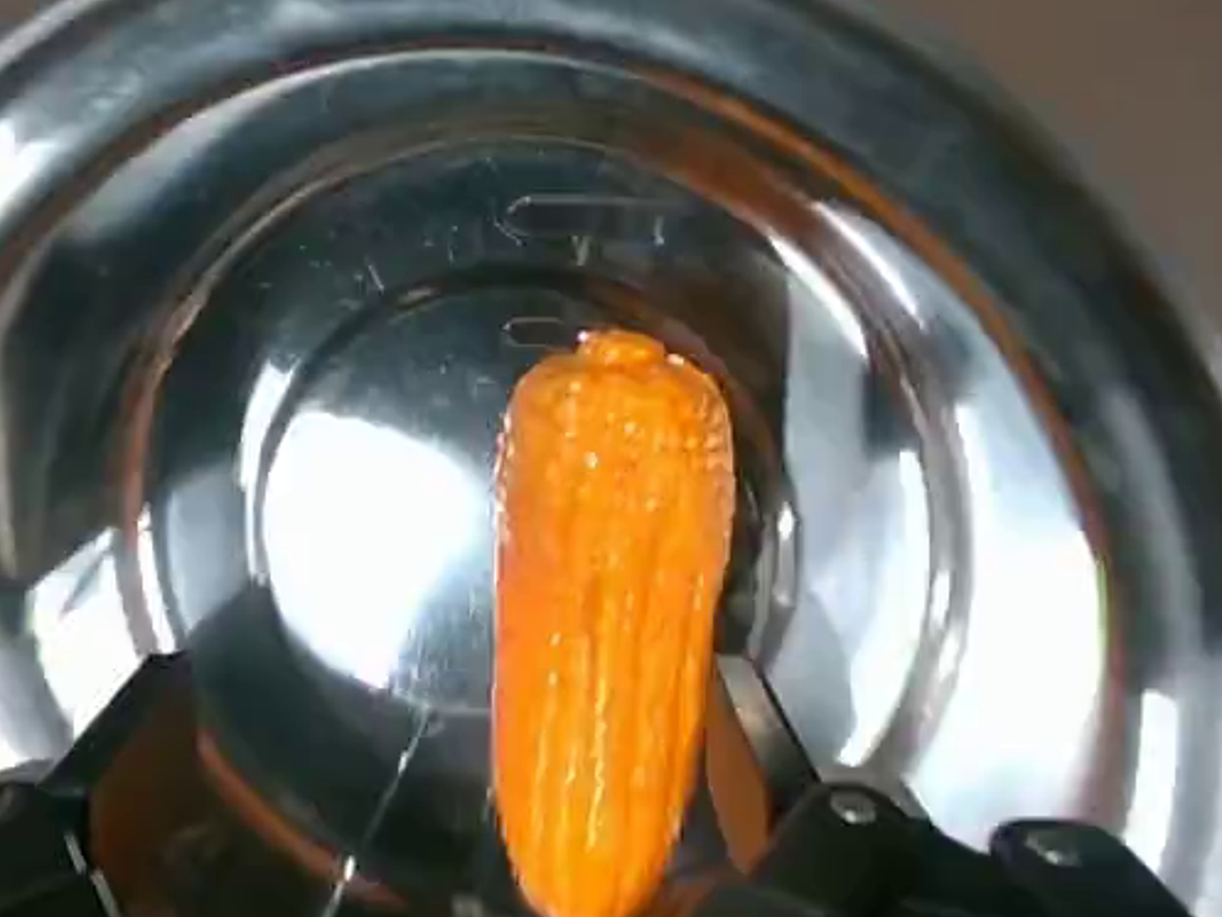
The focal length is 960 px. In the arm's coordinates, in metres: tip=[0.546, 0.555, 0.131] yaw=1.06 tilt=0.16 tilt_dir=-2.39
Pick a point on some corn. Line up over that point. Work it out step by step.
Corn: pixel (613, 468)
Going straight down, the gripper lands at: (547, 498)
Gap right in the picture ≈ 0.025 m
Gap up in the picture ≈ 0.033 m
Picture right, in the arm's axes = (cos(yaw), sin(yaw)) = (cos(1.06), sin(1.06)) = (0.489, 0.872)
Picture up, in the arm's axes = (-sin(yaw), cos(yaw)) = (-0.872, 0.489)
Move = gap right * picture right + gap up * picture up = 0.025 * (0.489, 0.872) + 0.033 * (-0.872, 0.489) = (-0.017, 0.038) m
Goal = tip + move = (0.546, 0.555) + (-0.017, 0.038) = (0.529, 0.593) m
Distance to move = sqrt((-0.017)^2 + 0.038^2) = 0.042 m
Already lined up (within 0.02 m)? 0.042 >= 0.02, so no
